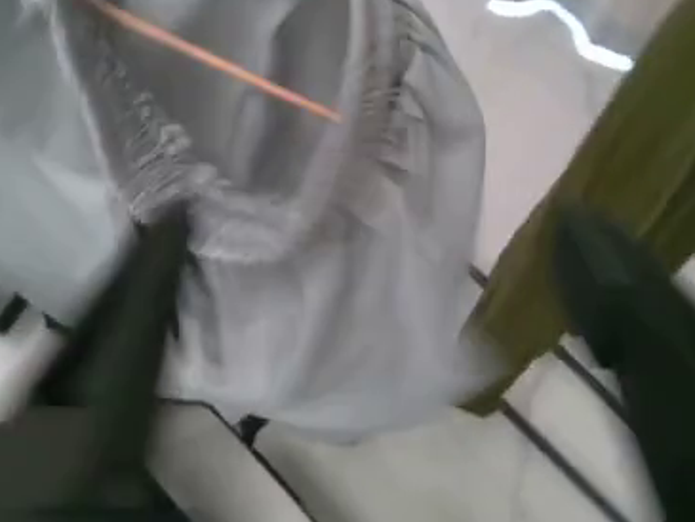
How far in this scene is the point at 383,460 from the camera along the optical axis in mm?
993

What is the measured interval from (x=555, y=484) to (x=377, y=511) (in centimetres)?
27.9

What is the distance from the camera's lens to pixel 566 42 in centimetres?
137.3

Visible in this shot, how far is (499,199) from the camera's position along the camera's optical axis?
1208 millimetres

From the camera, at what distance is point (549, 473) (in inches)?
38.87

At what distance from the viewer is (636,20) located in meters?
1.309

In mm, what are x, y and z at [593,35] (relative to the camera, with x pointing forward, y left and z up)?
(1384, -557, 513)

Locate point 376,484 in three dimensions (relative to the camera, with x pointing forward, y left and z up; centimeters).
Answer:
(97.8, -4.4, -34.8)

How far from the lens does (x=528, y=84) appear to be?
1324 millimetres

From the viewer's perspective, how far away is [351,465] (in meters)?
0.989

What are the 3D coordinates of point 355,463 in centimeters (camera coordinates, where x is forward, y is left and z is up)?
(99.1, -1.1, -32.0)

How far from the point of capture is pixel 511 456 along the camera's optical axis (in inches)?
39.37

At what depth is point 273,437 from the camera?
1.017 metres
